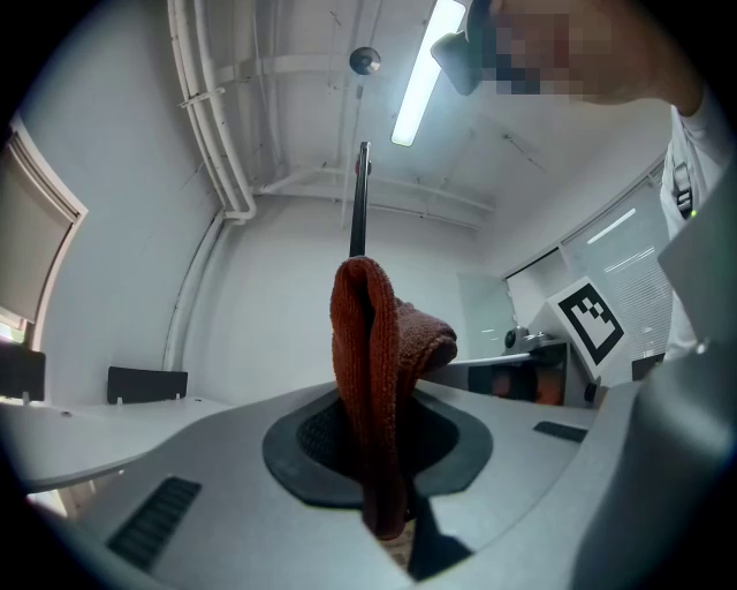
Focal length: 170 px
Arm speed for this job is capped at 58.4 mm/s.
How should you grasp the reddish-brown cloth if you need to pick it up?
Pinch a fold and lift slowly.
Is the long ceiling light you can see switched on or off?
The ceiling light is switched on.
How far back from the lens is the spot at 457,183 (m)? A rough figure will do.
2.1 m.
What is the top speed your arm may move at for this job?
Your arm may move at up to 58.4 mm/s.
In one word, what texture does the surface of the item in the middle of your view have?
Fuzzy
